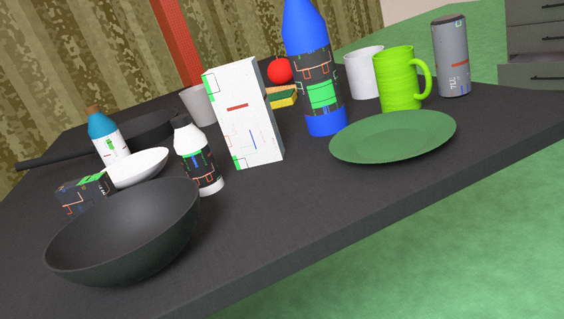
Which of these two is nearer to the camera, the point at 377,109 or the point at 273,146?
the point at 273,146

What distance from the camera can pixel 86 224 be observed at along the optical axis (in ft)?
1.625

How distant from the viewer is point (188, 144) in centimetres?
55.2

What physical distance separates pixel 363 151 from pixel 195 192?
252 mm

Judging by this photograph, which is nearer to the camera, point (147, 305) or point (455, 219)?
point (147, 305)

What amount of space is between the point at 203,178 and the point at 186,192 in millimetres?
71

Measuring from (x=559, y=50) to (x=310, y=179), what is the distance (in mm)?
1849

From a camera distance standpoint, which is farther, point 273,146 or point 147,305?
point 273,146

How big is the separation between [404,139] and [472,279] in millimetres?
786

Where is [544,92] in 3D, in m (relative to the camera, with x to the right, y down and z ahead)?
(0.399, -0.102, 0.566)

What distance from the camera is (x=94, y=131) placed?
76.3 centimetres

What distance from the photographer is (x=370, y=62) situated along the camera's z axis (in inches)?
29.45

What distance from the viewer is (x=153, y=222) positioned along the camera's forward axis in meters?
0.524

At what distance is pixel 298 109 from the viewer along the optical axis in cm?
86.0

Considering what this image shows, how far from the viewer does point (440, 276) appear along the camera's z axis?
3.797 ft

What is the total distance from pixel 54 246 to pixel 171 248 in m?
0.156

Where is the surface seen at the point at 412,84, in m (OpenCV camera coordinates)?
(0.220, -0.128, 0.630)

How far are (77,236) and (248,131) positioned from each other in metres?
0.284

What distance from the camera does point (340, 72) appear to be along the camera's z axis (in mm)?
1063

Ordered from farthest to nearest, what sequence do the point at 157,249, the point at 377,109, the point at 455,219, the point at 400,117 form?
the point at 455,219
the point at 377,109
the point at 400,117
the point at 157,249

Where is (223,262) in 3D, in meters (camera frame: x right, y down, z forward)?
(-0.066, 0.116, 0.417)

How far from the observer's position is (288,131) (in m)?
0.747

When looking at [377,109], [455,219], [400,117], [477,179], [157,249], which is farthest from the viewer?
[455,219]
